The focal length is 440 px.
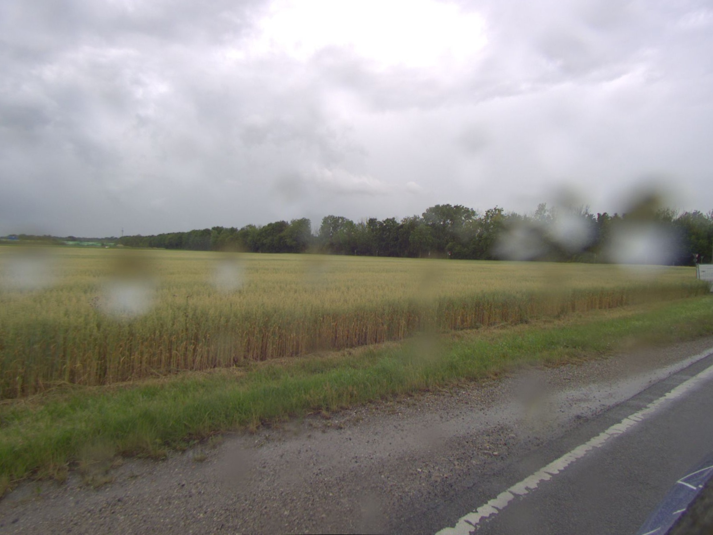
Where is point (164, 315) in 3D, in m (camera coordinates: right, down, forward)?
(-2.89, 0.70, 6.55)

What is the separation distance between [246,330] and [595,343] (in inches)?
235

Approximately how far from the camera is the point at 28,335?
5.54 m

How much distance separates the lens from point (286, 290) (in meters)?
10.9

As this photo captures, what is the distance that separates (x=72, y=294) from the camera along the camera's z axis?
801 cm

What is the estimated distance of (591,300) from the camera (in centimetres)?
1711

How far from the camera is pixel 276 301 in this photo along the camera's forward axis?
860 centimetres

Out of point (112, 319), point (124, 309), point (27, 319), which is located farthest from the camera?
point (124, 309)

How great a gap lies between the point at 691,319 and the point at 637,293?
10.2m

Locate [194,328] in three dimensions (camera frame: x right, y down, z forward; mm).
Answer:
(-2659, 958, 7133)

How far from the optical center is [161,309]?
6.93m

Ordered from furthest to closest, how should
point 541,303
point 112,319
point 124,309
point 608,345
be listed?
point 541,303 > point 608,345 > point 124,309 > point 112,319

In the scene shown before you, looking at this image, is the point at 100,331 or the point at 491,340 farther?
the point at 491,340

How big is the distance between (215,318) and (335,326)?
2744 millimetres

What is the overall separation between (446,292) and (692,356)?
513cm

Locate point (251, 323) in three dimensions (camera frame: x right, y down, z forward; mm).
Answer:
(-1877, 967, 7796)

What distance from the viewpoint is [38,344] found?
5442mm

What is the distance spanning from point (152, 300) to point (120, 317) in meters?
1.40

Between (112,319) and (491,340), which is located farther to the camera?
(491,340)

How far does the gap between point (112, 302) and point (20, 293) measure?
2111 millimetres

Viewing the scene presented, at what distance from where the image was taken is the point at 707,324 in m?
10.4

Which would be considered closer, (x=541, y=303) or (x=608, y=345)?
(x=608, y=345)

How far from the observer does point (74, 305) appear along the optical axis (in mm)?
6949
